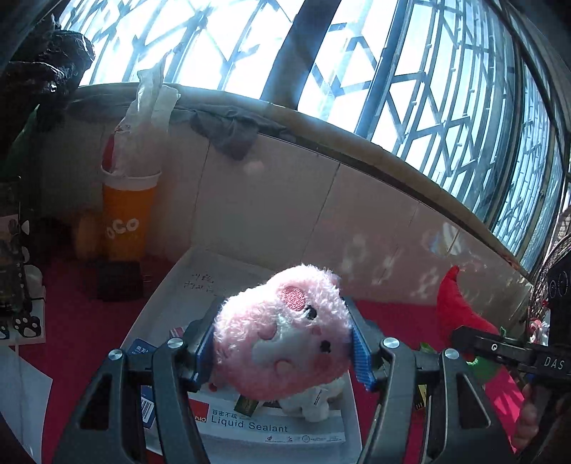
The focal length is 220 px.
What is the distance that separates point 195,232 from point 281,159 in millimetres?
180

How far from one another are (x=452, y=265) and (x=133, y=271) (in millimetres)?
736

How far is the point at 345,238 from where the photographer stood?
0.390 metres

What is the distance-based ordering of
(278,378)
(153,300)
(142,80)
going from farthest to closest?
(153,300) → (142,80) → (278,378)

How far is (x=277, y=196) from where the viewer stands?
337 millimetres

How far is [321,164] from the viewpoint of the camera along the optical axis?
1.061 ft

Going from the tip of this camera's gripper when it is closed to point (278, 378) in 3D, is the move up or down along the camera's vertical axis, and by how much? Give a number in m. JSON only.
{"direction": "down", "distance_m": 0.022}

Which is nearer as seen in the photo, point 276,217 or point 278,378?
point 278,378

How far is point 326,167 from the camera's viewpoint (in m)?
0.327

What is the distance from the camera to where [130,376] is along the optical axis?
2.24 inches

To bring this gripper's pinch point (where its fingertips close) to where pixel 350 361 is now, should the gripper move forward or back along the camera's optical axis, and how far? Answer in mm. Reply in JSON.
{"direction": "back", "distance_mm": 42}

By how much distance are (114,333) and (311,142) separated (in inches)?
15.80

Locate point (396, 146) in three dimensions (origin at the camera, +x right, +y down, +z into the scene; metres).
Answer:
(0.347, -0.290, 0.562)

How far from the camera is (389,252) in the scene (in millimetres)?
424

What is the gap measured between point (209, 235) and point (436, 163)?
73.7 cm

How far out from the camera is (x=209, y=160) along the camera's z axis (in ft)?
0.965

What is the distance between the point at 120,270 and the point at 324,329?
0.286 m

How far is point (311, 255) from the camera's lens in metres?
0.395

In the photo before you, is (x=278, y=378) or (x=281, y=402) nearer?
(x=278, y=378)

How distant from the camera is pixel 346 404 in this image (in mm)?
196

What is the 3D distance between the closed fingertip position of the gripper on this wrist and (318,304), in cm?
4.4

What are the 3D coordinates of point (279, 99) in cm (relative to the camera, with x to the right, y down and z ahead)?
(-0.7, -28.1, 37.1)

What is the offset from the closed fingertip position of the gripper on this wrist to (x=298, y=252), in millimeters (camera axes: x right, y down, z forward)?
(27, -15, 257)

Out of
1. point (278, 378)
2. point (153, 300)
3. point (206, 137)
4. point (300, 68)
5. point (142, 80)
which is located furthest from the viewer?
point (300, 68)

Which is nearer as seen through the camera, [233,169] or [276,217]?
[233,169]

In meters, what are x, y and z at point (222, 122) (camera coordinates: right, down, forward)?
(-0.084, -0.166, 0.268)

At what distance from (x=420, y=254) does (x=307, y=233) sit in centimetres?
29.2
